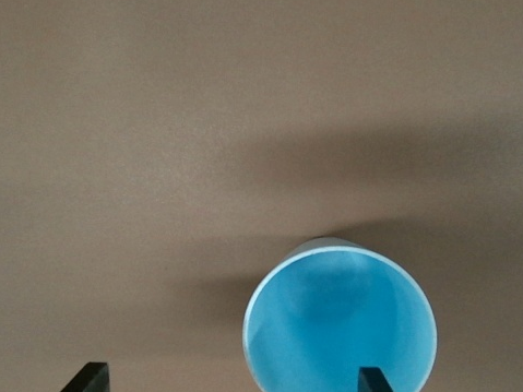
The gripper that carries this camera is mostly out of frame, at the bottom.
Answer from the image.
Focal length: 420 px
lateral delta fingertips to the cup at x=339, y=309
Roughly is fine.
Right 6 cm.
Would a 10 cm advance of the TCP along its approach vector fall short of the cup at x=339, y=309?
No.
